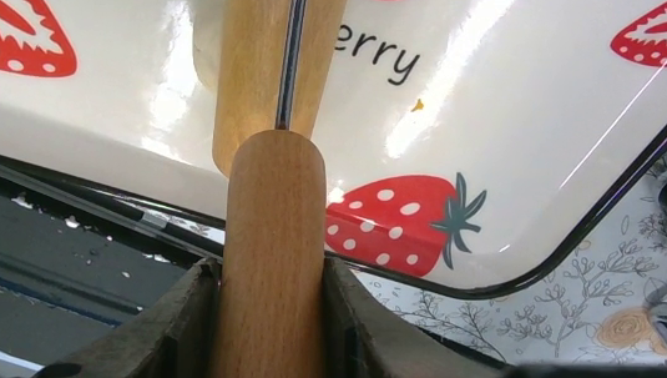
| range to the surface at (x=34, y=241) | 270 mm |
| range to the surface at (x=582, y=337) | 374 mm |
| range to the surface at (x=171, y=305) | 105 mm |
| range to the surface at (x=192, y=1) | 213 mm |
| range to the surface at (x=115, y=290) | 297 mm |
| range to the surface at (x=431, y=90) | 252 mm |
